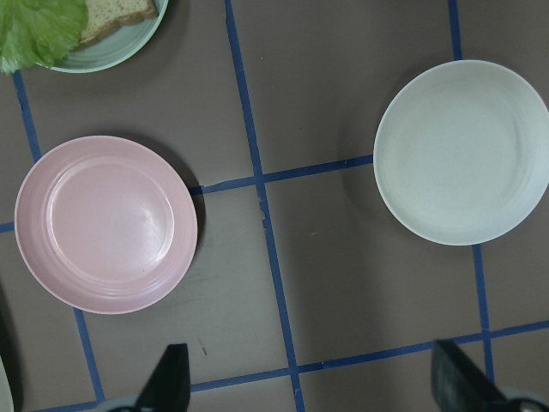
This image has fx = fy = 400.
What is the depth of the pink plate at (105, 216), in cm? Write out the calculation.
Physical size ≈ 20.2 cm
Opposite edges: (23, 183), (188, 266)
Size in pixels = √((188 - 23)² + (266 - 183)²) = 185 px
Depth = focal length × physical size / size in pixels = 400 × 20.2 / 185 = 43.7 cm
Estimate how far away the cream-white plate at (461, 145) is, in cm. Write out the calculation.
Physical size ≈ 20.2 cm
Opposite edges: (461, 61), (461, 245)
Size in pixels = 245 - 61 = 184 px
Depth = focal length × physical size / size in pixels = 400 × 20.2 / 184 = 43.9 cm
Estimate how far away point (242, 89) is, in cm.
44.8
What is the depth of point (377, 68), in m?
0.447
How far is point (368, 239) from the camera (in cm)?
47.4
